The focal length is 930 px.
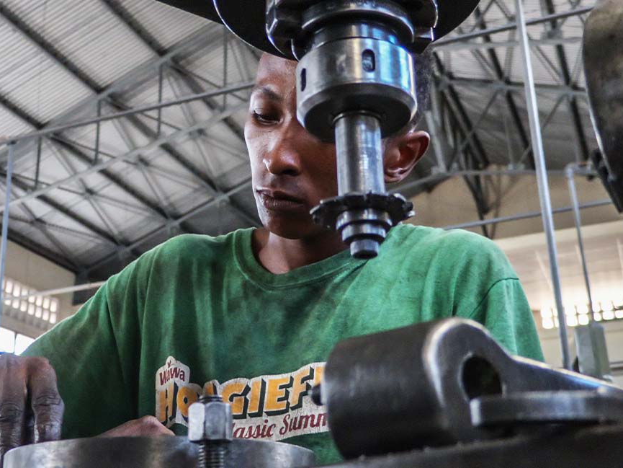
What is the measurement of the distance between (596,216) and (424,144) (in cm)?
1192

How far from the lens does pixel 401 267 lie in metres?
1.09

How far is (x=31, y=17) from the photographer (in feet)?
29.8

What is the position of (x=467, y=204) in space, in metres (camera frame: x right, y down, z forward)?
(2.34, -0.45, 14.27)

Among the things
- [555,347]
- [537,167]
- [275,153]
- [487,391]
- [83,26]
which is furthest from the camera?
[555,347]

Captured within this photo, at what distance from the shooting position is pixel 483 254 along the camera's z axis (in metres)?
1.03

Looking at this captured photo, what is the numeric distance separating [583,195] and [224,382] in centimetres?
1261

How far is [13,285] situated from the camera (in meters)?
12.4

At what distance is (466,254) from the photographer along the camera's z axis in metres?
1.04

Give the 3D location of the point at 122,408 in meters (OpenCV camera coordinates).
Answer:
(-0.23, 0.22, 1.14)

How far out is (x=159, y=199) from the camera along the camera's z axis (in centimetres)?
1286

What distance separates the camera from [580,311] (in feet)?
45.0

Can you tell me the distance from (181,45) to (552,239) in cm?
992

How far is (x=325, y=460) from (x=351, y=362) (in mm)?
554

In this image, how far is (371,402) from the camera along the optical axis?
1.36ft

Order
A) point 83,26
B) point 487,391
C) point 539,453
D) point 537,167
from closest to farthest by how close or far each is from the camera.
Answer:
1. point 539,453
2. point 487,391
3. point 537,167
4. point 83,26

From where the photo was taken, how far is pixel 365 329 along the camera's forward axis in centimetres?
104

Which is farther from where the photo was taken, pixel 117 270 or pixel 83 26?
pixel 117 270

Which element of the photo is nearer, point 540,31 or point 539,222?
point 540,31

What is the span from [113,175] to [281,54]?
11.8 m

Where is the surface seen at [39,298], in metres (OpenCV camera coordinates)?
(-3.81, 0.90, 12.91)

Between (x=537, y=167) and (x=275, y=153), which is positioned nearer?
(x=275, y=153)

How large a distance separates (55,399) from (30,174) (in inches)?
438
